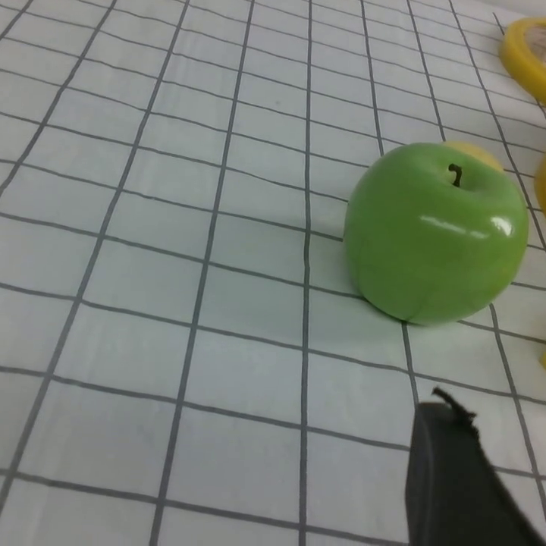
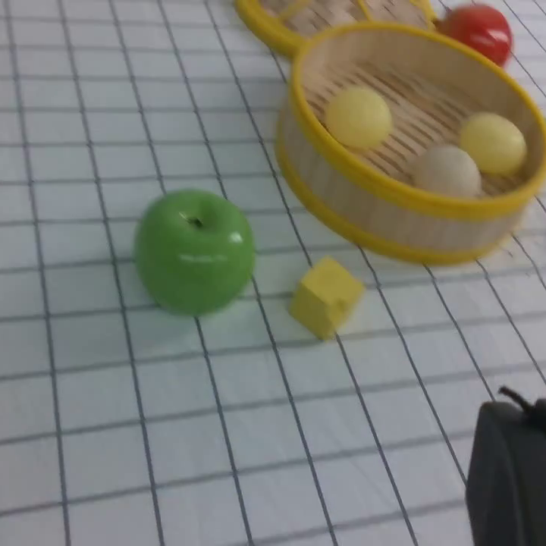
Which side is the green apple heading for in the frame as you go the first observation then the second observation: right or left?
Left.
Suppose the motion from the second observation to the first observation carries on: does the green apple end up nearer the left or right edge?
Right.
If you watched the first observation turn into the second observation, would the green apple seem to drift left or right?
Left.
